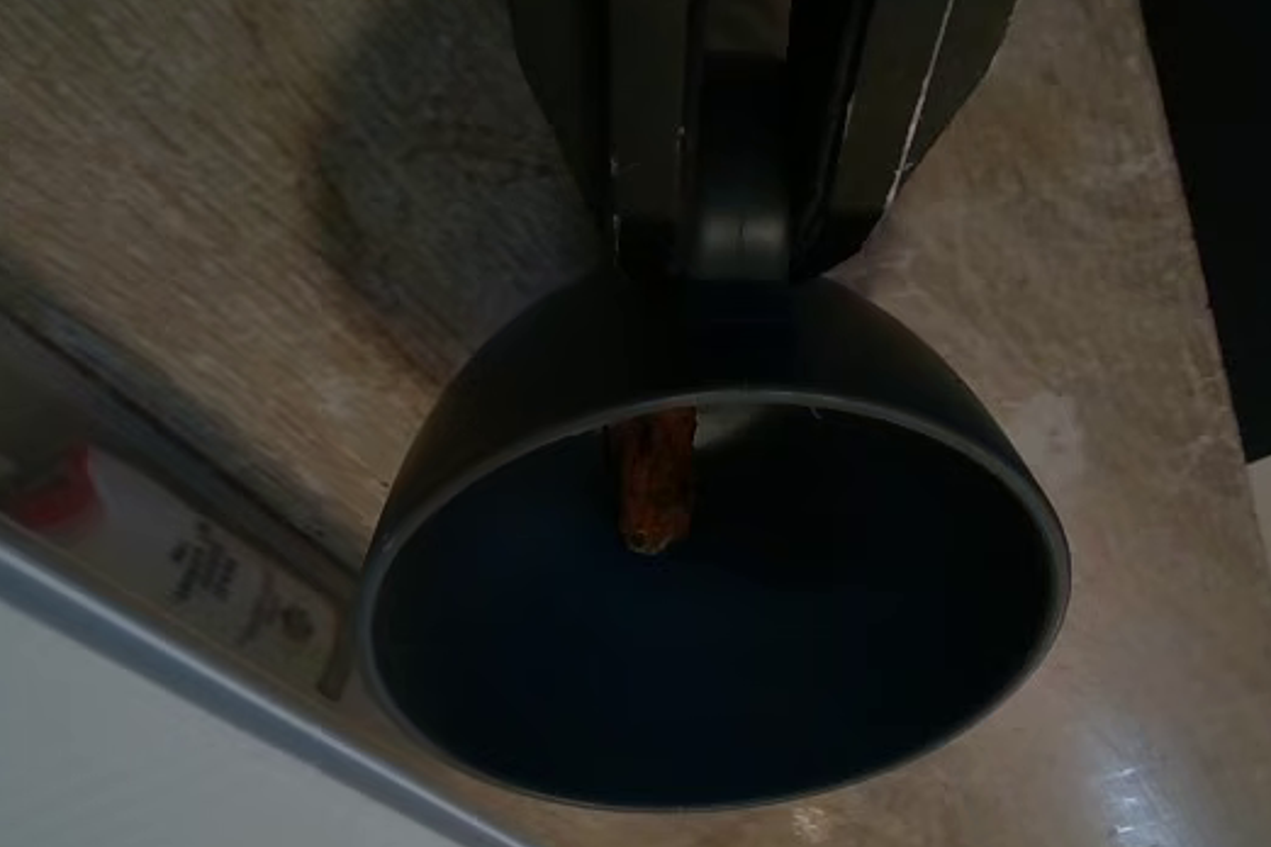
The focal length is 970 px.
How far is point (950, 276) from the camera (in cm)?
17.8
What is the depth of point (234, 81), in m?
0.140
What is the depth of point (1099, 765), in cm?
33.9
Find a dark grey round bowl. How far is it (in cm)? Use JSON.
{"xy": [863, 590], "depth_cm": 16.1}
